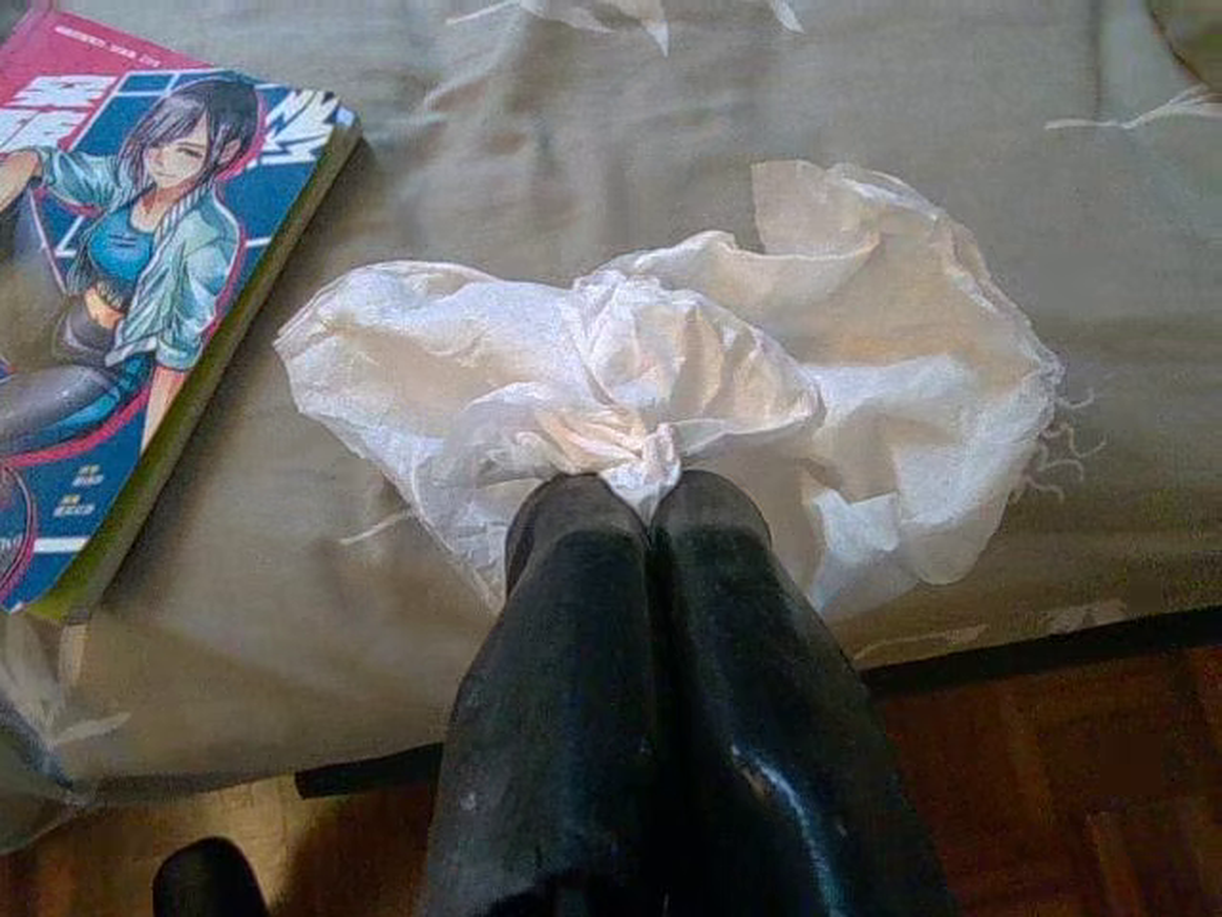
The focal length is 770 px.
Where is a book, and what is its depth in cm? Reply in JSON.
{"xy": [163, 172], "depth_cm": 28.9}
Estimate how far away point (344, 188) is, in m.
0.301
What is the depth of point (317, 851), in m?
0.666
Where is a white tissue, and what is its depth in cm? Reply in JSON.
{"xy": [850, 371], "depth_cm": 12.6}
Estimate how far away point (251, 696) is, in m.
0.289
